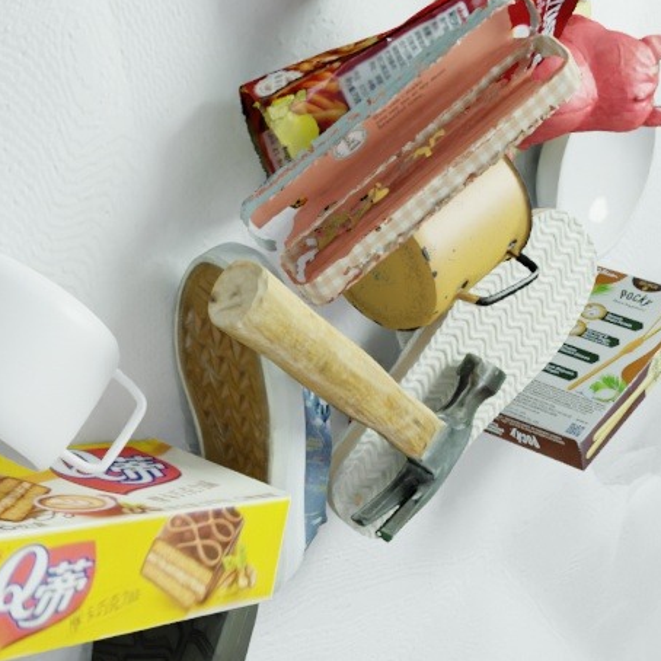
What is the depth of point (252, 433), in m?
0.733
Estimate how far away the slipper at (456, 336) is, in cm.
90.7
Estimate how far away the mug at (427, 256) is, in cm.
80.8
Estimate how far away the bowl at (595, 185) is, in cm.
100.7
